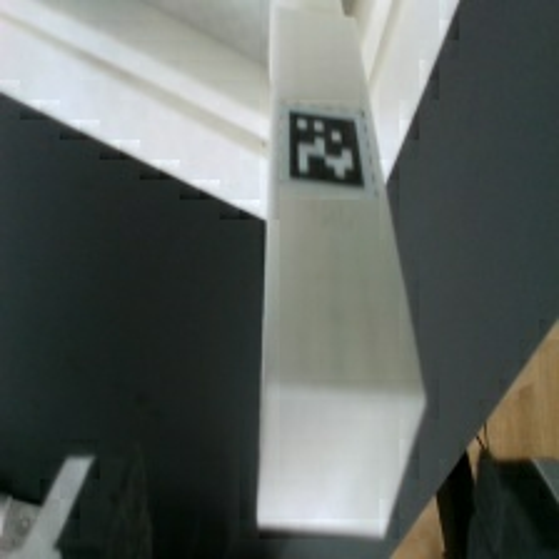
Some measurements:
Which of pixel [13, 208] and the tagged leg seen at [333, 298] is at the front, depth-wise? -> tagged leg seen at [333, 298]
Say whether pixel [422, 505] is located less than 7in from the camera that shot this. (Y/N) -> N
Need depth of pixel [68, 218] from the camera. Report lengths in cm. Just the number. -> 23
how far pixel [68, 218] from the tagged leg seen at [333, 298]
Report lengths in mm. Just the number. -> 198
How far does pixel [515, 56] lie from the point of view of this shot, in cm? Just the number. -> 19
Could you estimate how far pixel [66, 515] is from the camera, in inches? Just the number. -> 3
